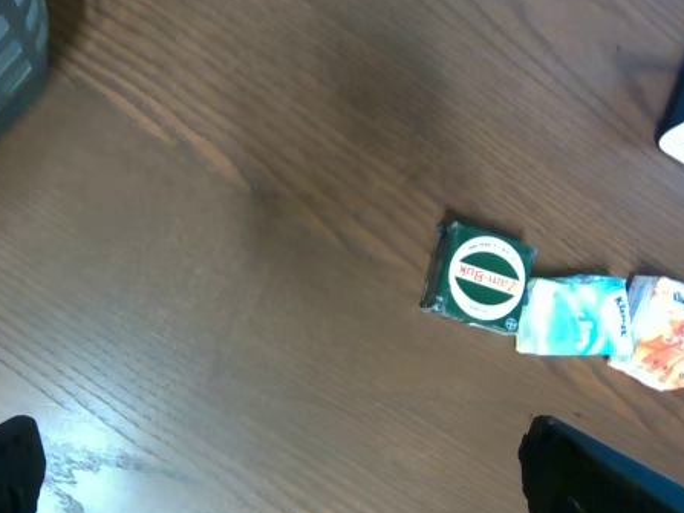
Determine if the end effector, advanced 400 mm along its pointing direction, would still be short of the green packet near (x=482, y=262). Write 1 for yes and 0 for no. 0
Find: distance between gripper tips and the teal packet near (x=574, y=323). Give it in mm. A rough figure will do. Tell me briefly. Close to 310 mm.
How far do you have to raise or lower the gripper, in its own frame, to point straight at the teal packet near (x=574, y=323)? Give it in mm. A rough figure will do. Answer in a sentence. The gripper's vertical error to the teal packet near (x=574, y=323), expressed in its own frame, is 106 mm down.
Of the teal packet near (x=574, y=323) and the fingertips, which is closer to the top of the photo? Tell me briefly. The teal packet near (x=574, y=323) is closer to the top edge than the fingertips.
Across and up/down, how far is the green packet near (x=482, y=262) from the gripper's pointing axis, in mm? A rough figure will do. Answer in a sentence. It's 137 mm to the right and 69 mm down.
